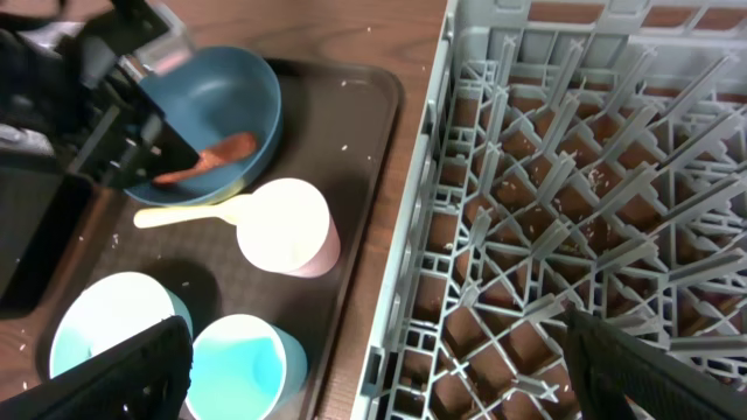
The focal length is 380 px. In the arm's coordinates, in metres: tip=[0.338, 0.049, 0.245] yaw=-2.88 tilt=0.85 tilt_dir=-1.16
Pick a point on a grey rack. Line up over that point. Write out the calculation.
Grey rack: at (574, 200)
Spot straight below the gripper: (421, 364)
Offset right in the image ≈ 0.147 m
Offset up in the image ≈ 0.140 m
Image right, in the arm's axes = (cos(yaw), sin(yaw)) = (cos(-2.88), sin(-2.88)) = (-0.966, -0.259)
Image up, in the arm's axes = (-sin(yaw), cos(yaw)) = (0.259, -0.966)
Move = offset right * image right + offset up * image up = 0.147 * (-0.966, -0.259) + 0.140 * (0.259, -0.966) = (-0.106, -0.173) m
Target = tip + move = (0.338, 0.049) + (-0.106, -0.173) = (0.232, -0.124) m
Length of the move = sqrt((-0.106)^2 + (-0.173)^2) = 0.203 m
Lined up before the move (within 0.02 m)? 0.203 >= 0.02, so no
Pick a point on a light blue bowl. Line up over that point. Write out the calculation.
Light blue bowl: at (248, 375)
Spot straight below the gripper: (421, 364)
Offset right in the image ≈ -0.151 m
Offset up in the image ≈ -0.009 m
Image right, in the arm's axes = (cos(yaw), sin(yaw)) = (cos(-2.88), sin(-2.88)) = (-0.966, -0.259)
Image up, in the arm's axes = (-sin(yaw), cos(yaw)) = (0.259, -0.966)
Move = offset right * image right + offset up * image up = -0.151 * (-0.966, -0.259) + (-0.009) * (0.259, -0.966) = (0.144, 0.048) m
Target = tip + move = (0.338, 0.049) + (0.144, 0.048) = (0.482, 0.097) m
Length of the move = sqrt(0.144^2 + 0.048^2) = 0.152 m
Lined up before the move (within 0.02 m)? 0.152 >= 0.02, so no
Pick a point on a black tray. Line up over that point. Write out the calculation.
Black tray: at (341, 98)
Spot straight below the gripper: (421, 364)
Offset right in the image ≈ -0.078 m
Offset up in the image ≈ 0.285 m
Image right, in the arm's axes = (cos(yaw), sin(yaw)) = (cos(-2.88), sin(-2.88)) = (-0.966, -0.259)
Image up, in the arm's axes = (-sin(yaw), cos(yaw)) = (0.259, -0.966)
Move = offset right * image right + offset up * image up = -0.078 * (-0.966, -0.259) + 0.285 * (0.259, -0.966) = (0.149, -0.255) m
Target = tip + move = (0.338, 0.049) + (0.149, -0.255) = (0.487, -0.206) m
Length of the move = sqrt(0.149^2 + (-0.255)^2) = 0.295 m
Lined up before the move (within 0.02 m)? 0.295 >= 0.02, so no
